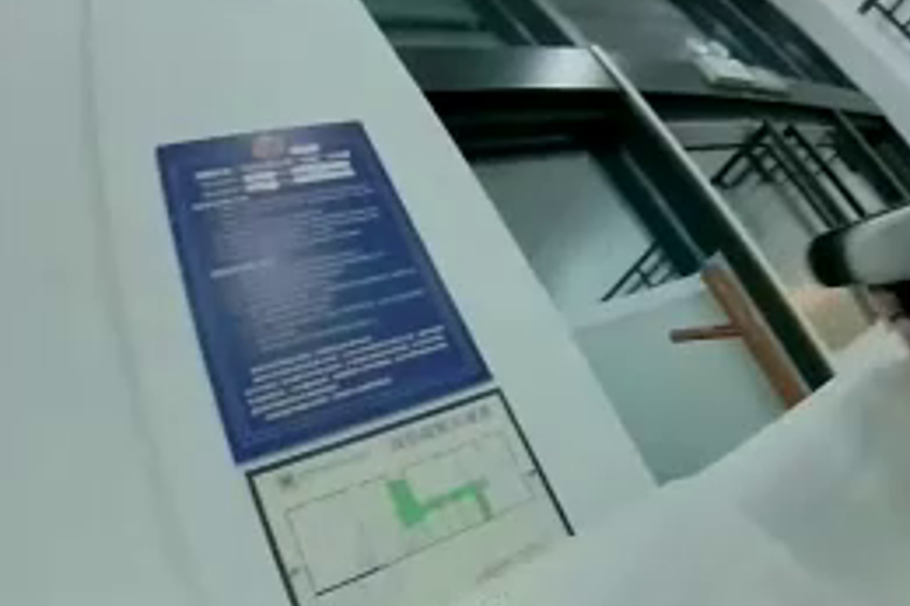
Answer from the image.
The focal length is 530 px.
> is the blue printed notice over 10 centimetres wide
Yes
